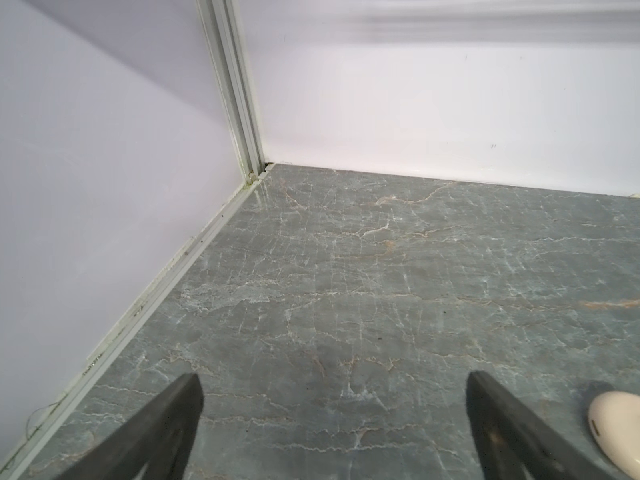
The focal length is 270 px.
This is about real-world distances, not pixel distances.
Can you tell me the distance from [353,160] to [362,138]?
0.037 metres

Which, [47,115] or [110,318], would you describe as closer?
[47,115]

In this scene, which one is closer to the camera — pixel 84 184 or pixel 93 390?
pixel 93 390

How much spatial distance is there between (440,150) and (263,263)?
12.34 inches

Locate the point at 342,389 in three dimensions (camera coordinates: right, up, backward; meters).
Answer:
(0.018, -0.110, -0.213)

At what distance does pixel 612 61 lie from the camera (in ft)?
0.991

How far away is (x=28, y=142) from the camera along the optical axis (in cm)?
21.4

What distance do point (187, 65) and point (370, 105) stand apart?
256 mm

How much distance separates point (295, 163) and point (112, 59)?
0.283 meters

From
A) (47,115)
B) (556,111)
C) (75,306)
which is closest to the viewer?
(47,115)

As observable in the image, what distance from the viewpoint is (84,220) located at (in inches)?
9.99

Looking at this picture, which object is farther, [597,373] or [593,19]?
[593,19]

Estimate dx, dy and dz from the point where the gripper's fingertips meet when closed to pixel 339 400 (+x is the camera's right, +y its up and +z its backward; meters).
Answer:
(0.013, -0.065, -0.113)

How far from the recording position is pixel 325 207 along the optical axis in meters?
0.383

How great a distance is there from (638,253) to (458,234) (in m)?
0.183

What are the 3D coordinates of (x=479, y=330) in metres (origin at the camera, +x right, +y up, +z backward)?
(0.142, -0.075, -0.236)

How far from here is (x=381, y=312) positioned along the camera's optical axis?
0.845ft

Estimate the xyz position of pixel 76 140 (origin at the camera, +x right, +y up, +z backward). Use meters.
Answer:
(-0.215, 0.083, -0.244)

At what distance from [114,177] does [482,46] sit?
448mm

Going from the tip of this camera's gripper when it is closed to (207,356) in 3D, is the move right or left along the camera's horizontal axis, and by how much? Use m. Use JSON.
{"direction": "left", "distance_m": 0.101}

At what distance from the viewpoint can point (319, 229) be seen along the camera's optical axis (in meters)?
0.352

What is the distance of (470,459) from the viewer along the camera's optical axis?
0.575ft

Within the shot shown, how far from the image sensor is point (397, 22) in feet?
1.116

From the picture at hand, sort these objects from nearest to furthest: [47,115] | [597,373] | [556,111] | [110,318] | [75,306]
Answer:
[597,373] → [47,115] → [75,306] → [110,318] → [556,111]

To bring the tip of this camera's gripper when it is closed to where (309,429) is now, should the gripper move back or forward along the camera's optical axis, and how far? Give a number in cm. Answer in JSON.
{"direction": "forward", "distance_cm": 10.1}

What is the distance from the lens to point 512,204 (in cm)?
35.4

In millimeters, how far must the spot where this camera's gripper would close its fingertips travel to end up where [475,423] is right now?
55
